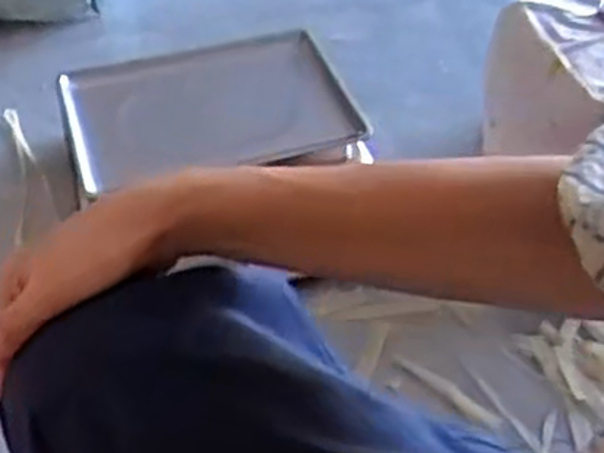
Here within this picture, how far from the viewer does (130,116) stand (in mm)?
1193

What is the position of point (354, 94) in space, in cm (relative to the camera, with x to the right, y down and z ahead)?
(6.7, -16.9, 127.2)

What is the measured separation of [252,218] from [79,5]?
1092 mm

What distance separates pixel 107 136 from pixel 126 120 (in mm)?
38

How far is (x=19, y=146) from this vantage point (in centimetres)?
131.1

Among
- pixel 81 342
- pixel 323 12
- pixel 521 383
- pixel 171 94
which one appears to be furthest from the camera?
pixel 323 12

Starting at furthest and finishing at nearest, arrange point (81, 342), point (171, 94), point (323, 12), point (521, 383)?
point (323, 12), point (171, 94), point (521, 383), point (81, 342)

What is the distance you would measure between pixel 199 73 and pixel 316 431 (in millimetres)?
798

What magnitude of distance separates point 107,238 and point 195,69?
77.8 cm

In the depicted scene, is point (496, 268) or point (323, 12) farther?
point (323, 12)

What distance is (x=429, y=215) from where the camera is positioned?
482 millimetres

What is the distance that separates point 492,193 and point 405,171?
0.042 metres

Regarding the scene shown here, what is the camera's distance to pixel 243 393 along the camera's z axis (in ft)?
1.587

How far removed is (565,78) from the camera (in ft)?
3.441

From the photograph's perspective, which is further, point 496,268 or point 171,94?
point 171,94

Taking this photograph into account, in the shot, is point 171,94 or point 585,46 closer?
point 585,46

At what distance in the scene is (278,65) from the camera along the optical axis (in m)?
1.244

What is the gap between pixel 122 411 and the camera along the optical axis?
464 millimetres

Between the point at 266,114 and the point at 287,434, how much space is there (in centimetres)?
73.3

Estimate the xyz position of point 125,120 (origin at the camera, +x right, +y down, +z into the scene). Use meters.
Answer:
(-0.214, -0.128, 1.189)

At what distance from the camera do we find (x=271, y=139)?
113.4 centimetres

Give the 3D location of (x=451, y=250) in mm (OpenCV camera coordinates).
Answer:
(70, 11, 488)

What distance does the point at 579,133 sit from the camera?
39.45 inches
